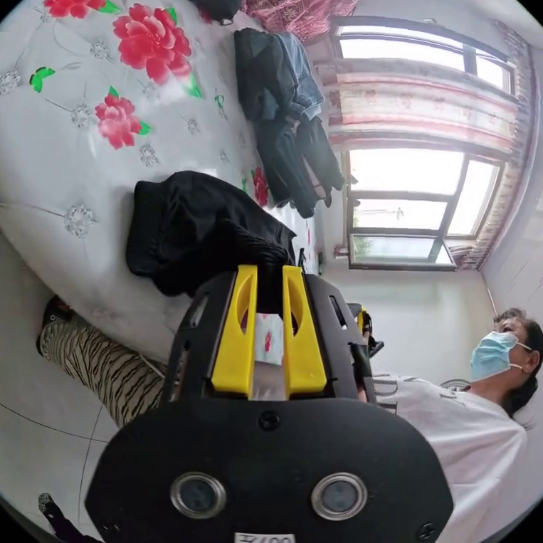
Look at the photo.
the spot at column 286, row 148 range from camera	602 millimeters.
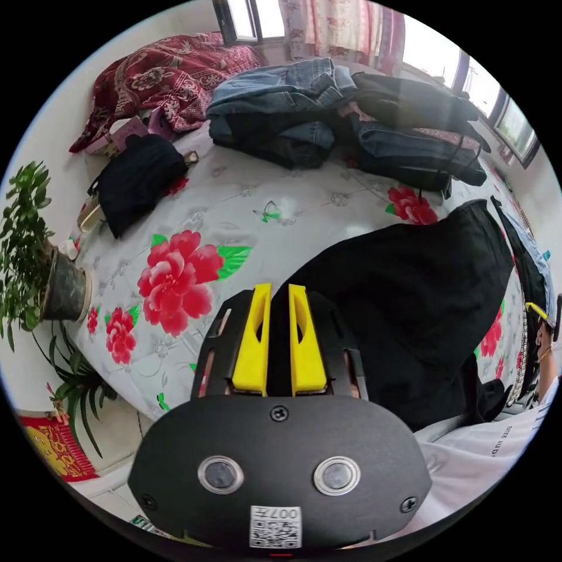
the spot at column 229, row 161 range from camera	357 millimeters.
